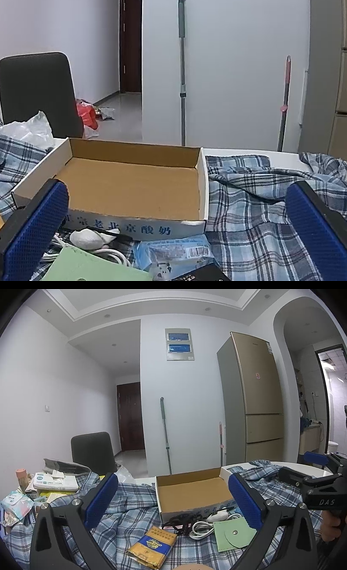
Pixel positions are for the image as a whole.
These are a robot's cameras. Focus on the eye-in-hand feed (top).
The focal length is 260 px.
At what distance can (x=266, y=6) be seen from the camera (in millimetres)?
1193

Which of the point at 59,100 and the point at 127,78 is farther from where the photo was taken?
the point at 127,78

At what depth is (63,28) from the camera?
8.215 ft

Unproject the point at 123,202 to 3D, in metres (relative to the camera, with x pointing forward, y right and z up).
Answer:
(0.351, -0.069, -0.088)

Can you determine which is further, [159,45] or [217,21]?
[159,45]

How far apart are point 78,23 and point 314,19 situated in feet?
8.695

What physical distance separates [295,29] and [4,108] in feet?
5.052

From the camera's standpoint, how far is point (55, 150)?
39.5cm

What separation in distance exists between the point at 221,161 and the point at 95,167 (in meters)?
0.228

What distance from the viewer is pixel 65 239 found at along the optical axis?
0.275 m

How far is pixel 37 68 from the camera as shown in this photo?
0.994m

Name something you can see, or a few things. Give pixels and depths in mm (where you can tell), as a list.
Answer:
- blue plaid shirt [260,247]: 263 mm
- white cable [96,242]
- crumpled plastic bag [28,129]: 468 mm
- blue tissue pack [172,253]: 236 mm
- dark chair [37,91]: 1032 mm

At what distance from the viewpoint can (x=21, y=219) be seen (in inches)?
3.04

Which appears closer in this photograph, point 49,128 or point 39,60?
point 49,128

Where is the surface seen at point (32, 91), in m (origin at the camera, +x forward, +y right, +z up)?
(1.019, -0.634, 0.202)

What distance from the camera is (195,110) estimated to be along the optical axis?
1.476 meters

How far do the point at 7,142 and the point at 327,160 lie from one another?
0.583 meters

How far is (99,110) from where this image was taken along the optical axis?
10.251 feet
